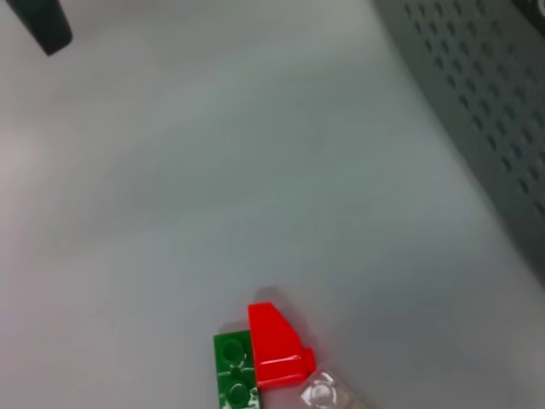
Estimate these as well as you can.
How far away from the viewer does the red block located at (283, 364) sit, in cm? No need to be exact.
About 20 cm.

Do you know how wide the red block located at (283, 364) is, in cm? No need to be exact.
About 2 cm.

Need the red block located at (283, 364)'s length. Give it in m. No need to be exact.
About 0.03 m.

